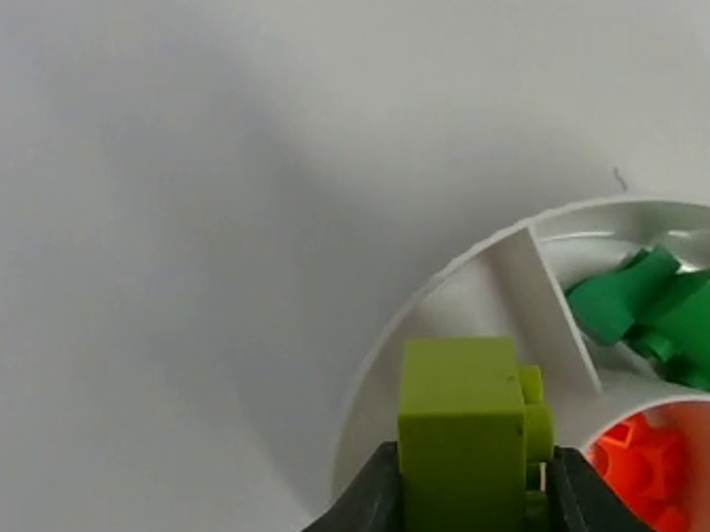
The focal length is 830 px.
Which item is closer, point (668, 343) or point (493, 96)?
point (668, 343)

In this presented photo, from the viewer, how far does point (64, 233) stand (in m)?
0.283

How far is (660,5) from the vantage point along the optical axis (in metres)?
0.277

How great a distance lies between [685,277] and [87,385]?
18.8 cm

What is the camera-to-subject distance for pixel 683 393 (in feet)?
0.509

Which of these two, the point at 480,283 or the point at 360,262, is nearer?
the point at 480,283

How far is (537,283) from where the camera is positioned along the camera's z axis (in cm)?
18.8

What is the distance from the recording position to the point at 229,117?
0.282 metres

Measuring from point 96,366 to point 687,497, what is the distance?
0.187 metres

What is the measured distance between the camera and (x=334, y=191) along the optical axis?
0.914 feet

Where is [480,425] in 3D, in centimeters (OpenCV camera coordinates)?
(1.8, 2.4, 12.0)

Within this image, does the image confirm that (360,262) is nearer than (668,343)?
No

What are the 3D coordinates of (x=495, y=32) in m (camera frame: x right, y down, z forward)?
(0.047, -0.077, 0.279)

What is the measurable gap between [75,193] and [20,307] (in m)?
0.040

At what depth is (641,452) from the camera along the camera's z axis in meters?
0.216

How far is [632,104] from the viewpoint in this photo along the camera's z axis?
0.904ft

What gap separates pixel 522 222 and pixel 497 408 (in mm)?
71

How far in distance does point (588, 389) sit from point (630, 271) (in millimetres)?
56

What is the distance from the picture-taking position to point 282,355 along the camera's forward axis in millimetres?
276

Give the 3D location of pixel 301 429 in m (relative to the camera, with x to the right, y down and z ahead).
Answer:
(-0.017, 0.054, 0.274)

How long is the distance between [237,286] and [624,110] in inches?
5.54
